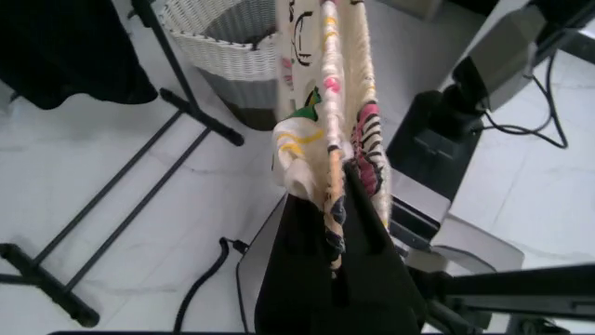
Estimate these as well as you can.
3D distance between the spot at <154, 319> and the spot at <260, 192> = 49 cm
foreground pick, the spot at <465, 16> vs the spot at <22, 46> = the spot at <22, 46>
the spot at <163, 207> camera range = 101 cm
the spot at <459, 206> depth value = 103 cm
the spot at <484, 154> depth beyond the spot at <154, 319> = 23 cm
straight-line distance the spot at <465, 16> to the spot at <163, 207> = 158 cm
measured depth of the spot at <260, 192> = 105 cm
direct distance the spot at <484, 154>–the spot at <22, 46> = 136 cm
